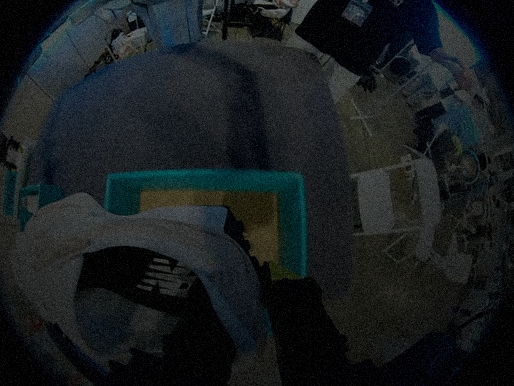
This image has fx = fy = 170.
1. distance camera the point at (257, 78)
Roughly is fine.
19 inches
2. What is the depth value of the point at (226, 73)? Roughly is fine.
18 inches
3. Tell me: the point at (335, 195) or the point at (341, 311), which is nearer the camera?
the point at (335, 195)
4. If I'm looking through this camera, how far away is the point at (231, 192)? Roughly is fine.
16 inches
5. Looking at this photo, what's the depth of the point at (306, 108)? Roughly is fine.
19 inches
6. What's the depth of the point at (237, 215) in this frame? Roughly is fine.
16 inches
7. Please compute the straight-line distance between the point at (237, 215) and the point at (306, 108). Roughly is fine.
16 inches
